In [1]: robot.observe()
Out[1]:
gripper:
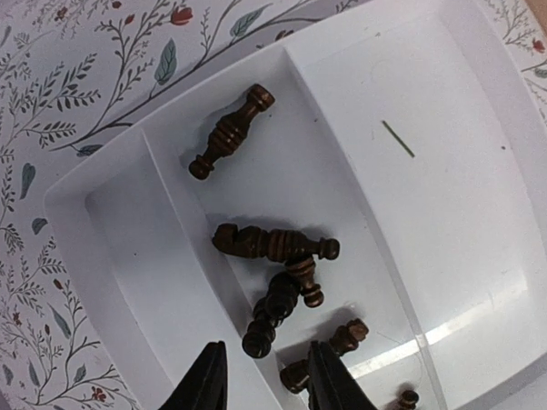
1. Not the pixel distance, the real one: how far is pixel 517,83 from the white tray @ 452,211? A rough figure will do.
approx 0.08 metres
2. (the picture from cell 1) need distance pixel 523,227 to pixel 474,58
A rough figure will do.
The distance is about 0.10 metres.
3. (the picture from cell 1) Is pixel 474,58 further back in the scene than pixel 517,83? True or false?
true
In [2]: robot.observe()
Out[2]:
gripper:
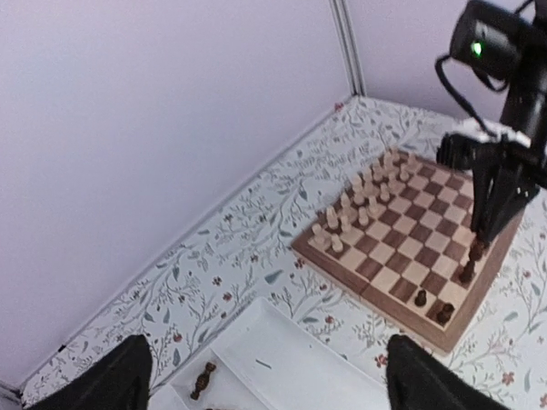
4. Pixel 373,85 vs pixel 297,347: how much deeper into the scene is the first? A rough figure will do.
Around 0.41 metres, I think.
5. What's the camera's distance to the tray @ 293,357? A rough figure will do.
The tray @ 293,357 sits about 0.38 metres away.
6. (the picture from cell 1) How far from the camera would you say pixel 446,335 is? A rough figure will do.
Roughly 0.15 metres.
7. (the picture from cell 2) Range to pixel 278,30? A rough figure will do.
It's 0.61 metres away.
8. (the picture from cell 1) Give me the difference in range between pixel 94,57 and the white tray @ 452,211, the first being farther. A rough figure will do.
The gap is 0.03 metres.
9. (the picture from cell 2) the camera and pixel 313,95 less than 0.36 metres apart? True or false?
false
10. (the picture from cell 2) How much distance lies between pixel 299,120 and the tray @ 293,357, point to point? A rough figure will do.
approx 0.55 metres
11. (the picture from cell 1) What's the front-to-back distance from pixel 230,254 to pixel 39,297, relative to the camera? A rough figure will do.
0.04 metres.
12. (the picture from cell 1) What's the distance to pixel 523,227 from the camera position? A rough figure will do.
Pixel 523,227 sits about 0.14 metres away.
